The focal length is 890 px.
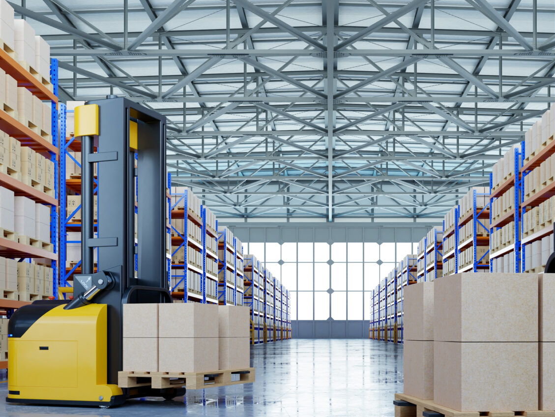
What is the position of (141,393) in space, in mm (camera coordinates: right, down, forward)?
(-1151, 1572, 7702)

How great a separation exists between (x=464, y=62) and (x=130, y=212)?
52.8ft

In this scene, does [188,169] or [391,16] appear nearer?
[391,16]

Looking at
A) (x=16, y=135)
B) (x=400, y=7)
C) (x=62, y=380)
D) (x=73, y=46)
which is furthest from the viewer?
(x=73, y=46)

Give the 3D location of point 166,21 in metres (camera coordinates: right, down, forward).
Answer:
(-2.13, -3.59, 17.36)

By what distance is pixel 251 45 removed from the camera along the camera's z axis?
1950cm

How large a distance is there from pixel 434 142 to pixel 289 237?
16727 mm

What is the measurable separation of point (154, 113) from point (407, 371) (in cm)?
441

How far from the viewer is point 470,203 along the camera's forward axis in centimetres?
1868

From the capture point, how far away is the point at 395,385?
963 cm

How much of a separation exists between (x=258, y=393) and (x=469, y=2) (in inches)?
403

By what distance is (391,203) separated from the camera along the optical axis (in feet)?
141

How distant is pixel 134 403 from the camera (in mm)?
7721

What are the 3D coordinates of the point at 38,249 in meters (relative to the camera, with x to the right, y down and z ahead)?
(-3.11, 0.53, 11.86)

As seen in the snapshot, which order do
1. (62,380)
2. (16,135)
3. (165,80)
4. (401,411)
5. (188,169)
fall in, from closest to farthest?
(401,411), (62,380), (16,135), (165,80), (188,169)

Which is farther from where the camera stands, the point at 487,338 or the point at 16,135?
the point at 16,135

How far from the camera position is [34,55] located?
39.2 feet

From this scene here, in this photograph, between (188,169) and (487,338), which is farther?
(188,169)

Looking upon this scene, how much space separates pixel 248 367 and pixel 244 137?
20434 millimetres

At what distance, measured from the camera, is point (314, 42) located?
18.2 m

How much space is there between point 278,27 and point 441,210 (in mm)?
28434

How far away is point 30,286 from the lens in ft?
39.0

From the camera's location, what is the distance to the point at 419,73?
22849 millimetres
